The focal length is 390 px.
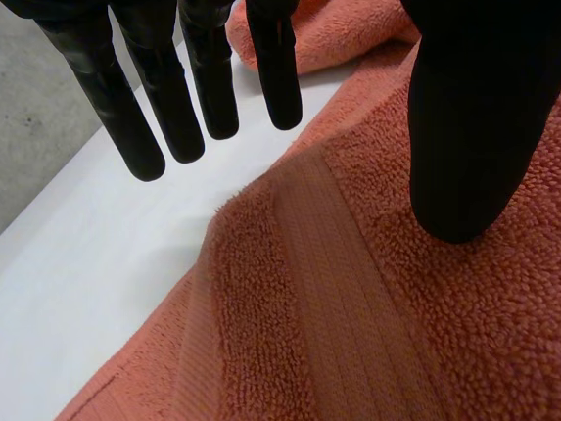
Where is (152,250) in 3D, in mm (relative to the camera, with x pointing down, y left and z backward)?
(23, 73, -218)

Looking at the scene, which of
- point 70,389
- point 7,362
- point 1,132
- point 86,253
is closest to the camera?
point 70,389

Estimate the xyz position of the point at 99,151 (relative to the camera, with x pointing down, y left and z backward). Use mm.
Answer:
(-78, 237, -495)

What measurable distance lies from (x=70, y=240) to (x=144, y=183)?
77 millimetres

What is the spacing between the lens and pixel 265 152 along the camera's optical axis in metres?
0.222

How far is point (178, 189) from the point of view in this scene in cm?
25.5

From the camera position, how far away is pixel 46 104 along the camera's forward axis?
571mm

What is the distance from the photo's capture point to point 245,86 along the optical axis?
1.060ft

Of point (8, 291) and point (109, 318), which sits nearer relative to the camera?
point (109, 318)

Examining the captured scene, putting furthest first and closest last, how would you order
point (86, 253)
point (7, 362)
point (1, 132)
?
point (1, 132), point (86, 253), point (7, 362)

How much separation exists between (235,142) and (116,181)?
0.505ft

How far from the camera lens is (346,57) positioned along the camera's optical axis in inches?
9.05

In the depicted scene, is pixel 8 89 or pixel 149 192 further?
pixel 8 89

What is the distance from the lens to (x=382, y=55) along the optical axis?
0.216m

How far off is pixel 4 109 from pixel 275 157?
20.03 inches

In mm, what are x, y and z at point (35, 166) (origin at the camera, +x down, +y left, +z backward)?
(-64, 359, -550)

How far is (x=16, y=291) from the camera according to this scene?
0.299 meters

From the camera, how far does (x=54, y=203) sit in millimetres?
438

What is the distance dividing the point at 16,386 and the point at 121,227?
109 mm

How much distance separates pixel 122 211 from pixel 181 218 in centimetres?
8.5

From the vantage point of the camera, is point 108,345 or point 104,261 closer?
point 108,345

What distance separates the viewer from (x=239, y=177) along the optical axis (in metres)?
0.219

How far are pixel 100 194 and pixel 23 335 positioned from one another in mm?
146
